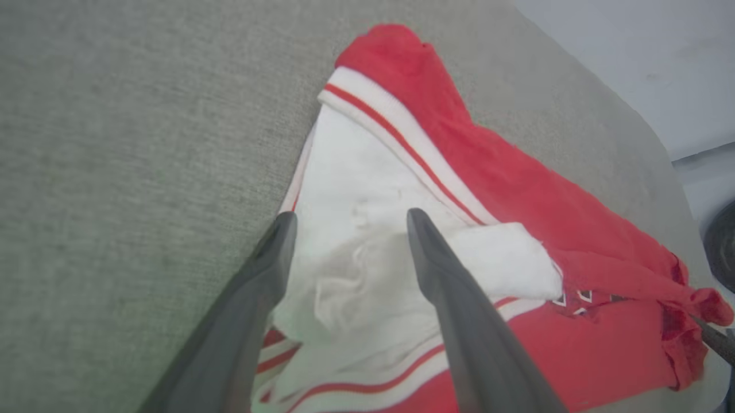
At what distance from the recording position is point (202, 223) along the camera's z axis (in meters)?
0.107

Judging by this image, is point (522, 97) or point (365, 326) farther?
point (522, 97)

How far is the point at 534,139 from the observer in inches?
8.96

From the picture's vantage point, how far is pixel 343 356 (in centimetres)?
10.8

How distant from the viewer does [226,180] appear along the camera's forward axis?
11.5 cm

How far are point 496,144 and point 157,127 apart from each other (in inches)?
7.09

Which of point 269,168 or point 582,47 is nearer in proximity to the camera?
point 269,168

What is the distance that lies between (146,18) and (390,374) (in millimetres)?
186

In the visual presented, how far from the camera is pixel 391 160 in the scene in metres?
0.140

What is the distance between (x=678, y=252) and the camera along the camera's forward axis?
312 millimetres

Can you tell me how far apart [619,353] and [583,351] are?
5.7 cm

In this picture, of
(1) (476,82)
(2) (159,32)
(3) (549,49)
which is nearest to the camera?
(2) (159,32)

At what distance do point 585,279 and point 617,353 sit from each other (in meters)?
0.072

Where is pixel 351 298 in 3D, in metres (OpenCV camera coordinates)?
(-0.006, 0.039, 0.108)

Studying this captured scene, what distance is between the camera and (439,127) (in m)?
0.155

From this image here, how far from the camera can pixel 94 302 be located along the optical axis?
88 millimetres

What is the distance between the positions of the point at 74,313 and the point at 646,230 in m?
0.431

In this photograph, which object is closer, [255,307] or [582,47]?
[255,307]

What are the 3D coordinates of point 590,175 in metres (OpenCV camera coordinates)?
(0.207, -0.019, 0.255)

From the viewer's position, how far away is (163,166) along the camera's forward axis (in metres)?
0.106

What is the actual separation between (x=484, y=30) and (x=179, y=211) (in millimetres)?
281

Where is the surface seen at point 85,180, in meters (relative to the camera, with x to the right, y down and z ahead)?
(-0.098, -0.005, 0.094)

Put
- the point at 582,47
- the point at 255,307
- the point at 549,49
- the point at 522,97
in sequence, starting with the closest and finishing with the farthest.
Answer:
the point at 255,307 < the point at 522,97 < the point at 549,49 < the point at 582,47
